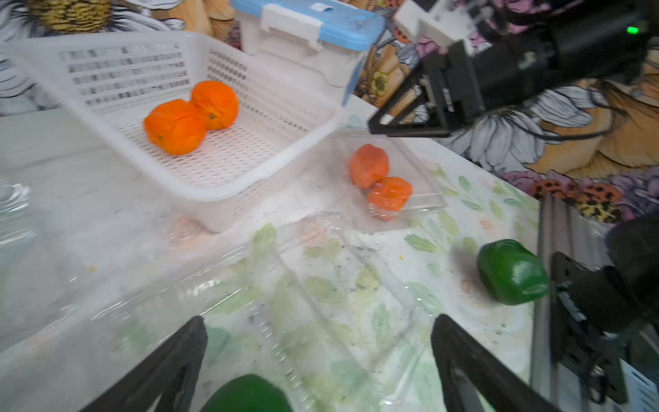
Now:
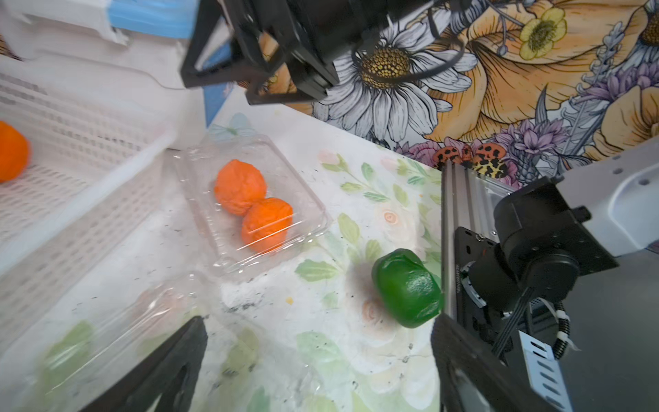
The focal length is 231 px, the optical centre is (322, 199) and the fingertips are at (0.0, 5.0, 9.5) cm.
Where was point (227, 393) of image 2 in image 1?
[360, 298]
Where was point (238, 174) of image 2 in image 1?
[372, 155]
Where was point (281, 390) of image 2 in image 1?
[398, 311]
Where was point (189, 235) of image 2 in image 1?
[327, 191]
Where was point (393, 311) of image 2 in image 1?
[497, 286]
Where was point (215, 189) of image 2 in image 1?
[349, 163]
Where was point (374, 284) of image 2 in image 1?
[476, 265]
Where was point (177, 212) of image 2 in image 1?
[318, 173]
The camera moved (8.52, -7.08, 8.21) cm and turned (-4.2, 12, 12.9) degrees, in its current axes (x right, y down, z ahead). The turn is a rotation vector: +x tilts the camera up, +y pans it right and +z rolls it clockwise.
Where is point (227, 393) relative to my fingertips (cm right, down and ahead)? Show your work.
Match in image 1: (360, 298)
Lens distortion: small
Corrected for the turn = (360, 298) rotated by (4.2, -12, -12.9) degrees = (330, 272)
Shift in y = 272 - 393 = -121 px
Pixels from centre = 272 - 199 = 73 px
Depth = (focal length * move down - pixels from centre * move ahead) / shift = (231 * (-7.08) - 73 * 8.21) / (-121) = (-1635.48 - 599.33) / (-121) = -2234.81 / (-121) = 18.5 cm
Right of the camera ~ -7.6 cm
Down from the camera ~ 14.6 cm
From the fingertips = (right, down, depth) - fingertips = (-7.6, 14.6, 18.5) - (0.0, 5.0, 9.5) = (-7.6, 9.6, 9.0) cm
Between the fingers? no
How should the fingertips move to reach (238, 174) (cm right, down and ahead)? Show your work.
Match in image 1: (372, 155)
Lens distortion: small
Corrected for the turn = (372, 155) rotated by (4.2, -12, -12.9) degrees = (311, 134)
Shift in x = 311 - 238 = 73 px
Pixels from centre = 311 - 322 = -11 px
Depth = (focal length * move right - pixels from centre * move ahead) / shift = (231 * 8.52 - (-11) * 8.21) / 73 = (1968.12 - (-90.31)) / 73 = 2058.43 / 73 = 28.2 cm
Right of the camera ~ -10.2 cm
Down from the camera ~ -2.8 cm
From the fingertips = (right, down, depth) - fingertips = (-10.2, -2.8, 28.2) - (0.0, 5.0, 9.5) = (-10.2, -7.8, 18.7) cm
Between the fingers? no
